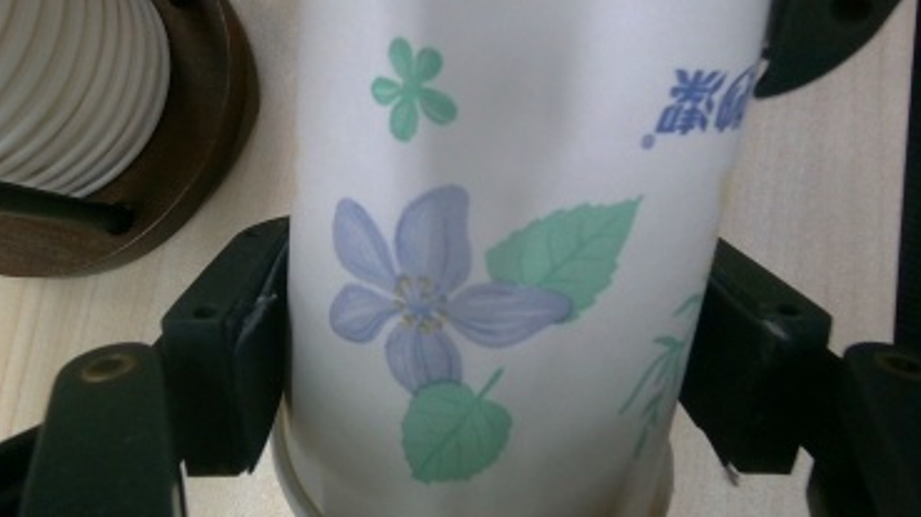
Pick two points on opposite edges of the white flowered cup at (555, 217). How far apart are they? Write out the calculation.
Actual span: about 4.4 cm
Edge pixels: (296, 203), (715, 227)
Apparent span = sqrt((715 - 296)^2 + (227 - 203)^2) = 420 px
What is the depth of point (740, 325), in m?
0.062
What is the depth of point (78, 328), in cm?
15.1
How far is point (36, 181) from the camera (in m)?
0.126
